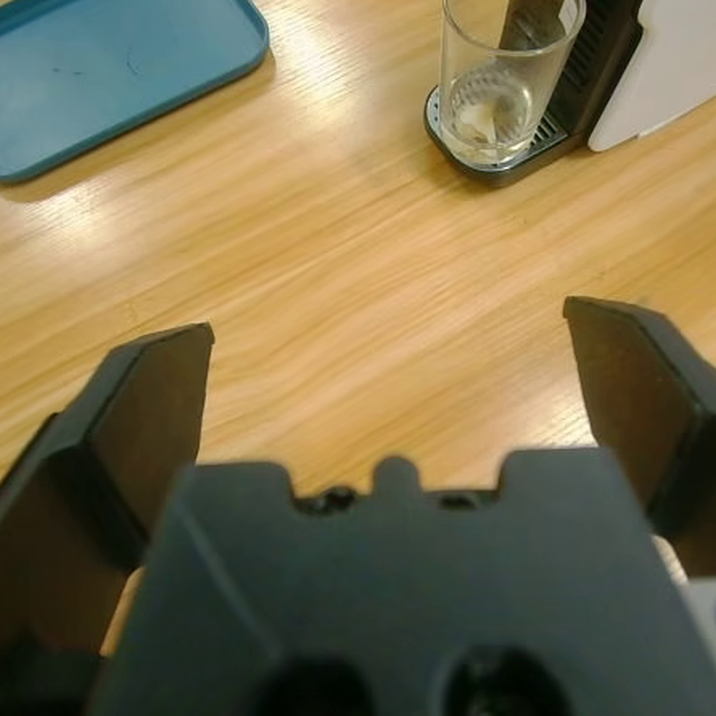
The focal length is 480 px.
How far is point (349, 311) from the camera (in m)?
0.310
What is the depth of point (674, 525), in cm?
8.4
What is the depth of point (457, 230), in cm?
32.6
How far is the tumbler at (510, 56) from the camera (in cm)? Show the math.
True size: about 6.6 cm
Endpoints: (441, 53), (567, 59)
Size in the image = sqrt((567 - 441)^2 + (59 - 53)^2) = 126 px
Depth = focal length * true size / size in the image = 480 * 6.6 / 126 = 25.1 cm
